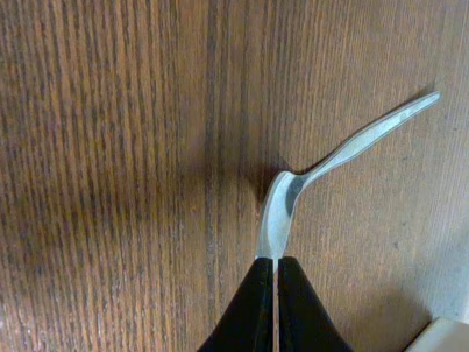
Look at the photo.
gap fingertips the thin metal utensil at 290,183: 0.042 metres.
